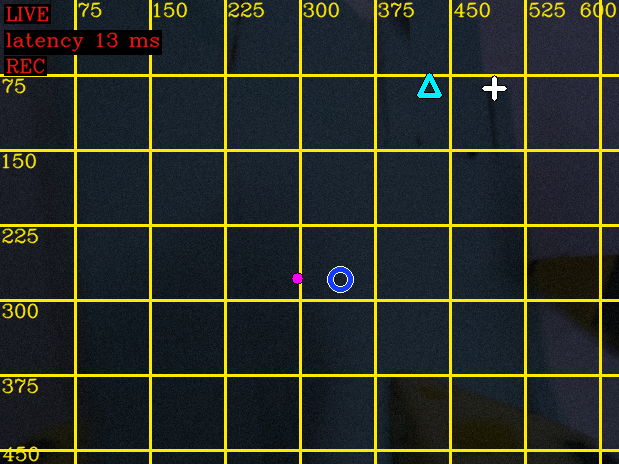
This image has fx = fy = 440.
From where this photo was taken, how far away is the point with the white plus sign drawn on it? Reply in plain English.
The distance from the camera to the point with the white plus sign drawn on it is 287 millimeters.
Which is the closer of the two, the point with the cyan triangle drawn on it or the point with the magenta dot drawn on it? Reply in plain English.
Of the point with the cyan triangle drawn on it and the point with the magenta dot drawn on it, the shallower in depth is the point with the magenta dot drawn on it.
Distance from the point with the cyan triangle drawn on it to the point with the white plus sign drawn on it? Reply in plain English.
The vector from the point with the white plus sign drawn on it to the point with the cyan triangle drawn on it has a length of 84 millimeters.
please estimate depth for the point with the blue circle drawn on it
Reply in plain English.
The depth of the point with the blue circle drawn on it is 163 millimeters.
